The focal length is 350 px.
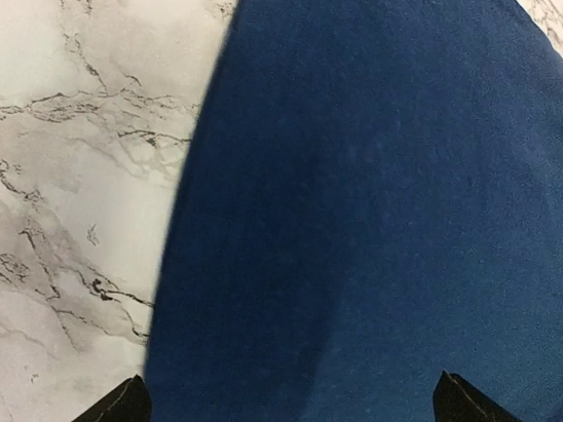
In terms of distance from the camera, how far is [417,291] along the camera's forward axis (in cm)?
16.0

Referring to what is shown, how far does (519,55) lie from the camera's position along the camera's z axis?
184 mm

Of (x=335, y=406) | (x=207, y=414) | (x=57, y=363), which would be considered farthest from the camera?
(x=335, y=406)

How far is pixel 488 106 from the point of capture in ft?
0.57

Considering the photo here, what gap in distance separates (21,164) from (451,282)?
204mm

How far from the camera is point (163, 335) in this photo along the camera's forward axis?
122 millimetres

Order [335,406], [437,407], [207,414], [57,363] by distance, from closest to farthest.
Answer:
[437,407]
[57,363]
[207,414]
[335,406]

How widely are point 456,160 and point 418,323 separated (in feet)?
0.29

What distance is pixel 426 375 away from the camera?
0.552ft

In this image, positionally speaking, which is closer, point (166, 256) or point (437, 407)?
point (437, 407)

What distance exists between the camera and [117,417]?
0.07 meters

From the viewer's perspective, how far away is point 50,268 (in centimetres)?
10.6

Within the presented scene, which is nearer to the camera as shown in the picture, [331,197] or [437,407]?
[437,407]

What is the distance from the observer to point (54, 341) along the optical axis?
0.352 feet

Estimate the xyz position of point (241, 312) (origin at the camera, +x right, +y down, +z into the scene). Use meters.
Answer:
(-0.016, 0.040, 0.132)

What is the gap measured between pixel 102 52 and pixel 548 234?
28.6 centimetres

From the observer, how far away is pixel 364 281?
149mm

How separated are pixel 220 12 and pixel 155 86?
0.04 m

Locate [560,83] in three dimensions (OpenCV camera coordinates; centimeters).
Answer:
(22.4, -10.5, 20.4)

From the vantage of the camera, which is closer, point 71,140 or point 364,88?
point 71,140

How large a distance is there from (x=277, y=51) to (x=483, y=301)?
176 millimetres

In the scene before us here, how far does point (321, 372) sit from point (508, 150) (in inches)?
6.60

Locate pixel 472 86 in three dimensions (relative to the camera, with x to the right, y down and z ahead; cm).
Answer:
(10.7, -7.1, 16.8)
